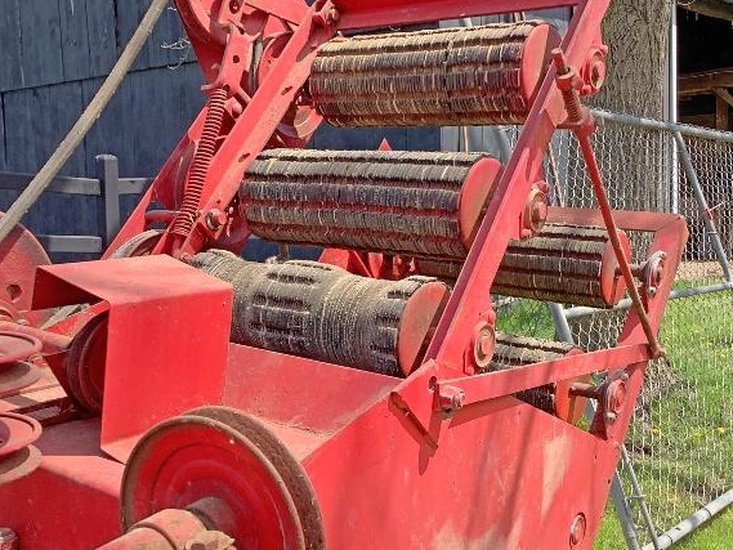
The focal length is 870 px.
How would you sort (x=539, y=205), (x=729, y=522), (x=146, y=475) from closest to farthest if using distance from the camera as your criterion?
(x=146, y=475)
(x=539, y=205)
(x=729, y=522)

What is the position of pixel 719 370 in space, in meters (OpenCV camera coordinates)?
(2.65, 0.71, 6.53)

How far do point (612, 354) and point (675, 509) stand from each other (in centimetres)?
190

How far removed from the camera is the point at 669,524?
13.6 feet

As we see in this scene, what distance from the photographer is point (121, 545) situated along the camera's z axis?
1430 mm

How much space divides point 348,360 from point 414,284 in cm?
27

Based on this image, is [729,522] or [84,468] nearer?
[84,468]

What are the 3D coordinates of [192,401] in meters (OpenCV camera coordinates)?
(-0.43, 0.31, 2.19)

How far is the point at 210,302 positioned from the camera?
2145mm

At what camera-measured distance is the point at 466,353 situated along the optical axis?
2.18m

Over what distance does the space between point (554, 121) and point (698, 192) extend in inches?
95.1

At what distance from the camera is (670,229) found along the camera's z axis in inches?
126

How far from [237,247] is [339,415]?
116 centimetres

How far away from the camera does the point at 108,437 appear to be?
2.08 meters

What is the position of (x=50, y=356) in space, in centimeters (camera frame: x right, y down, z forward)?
(-90, 23, 251)

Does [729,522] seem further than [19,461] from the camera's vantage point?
Yes

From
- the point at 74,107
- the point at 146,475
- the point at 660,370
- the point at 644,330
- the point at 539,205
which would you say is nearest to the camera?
the point at 146,475

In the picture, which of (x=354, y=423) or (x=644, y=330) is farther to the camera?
(x=644, y=330)

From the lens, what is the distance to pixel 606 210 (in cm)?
265

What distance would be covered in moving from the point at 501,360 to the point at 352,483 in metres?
1.29

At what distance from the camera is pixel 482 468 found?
88.7 inches

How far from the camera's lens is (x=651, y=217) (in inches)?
128

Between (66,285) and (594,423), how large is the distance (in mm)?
1734
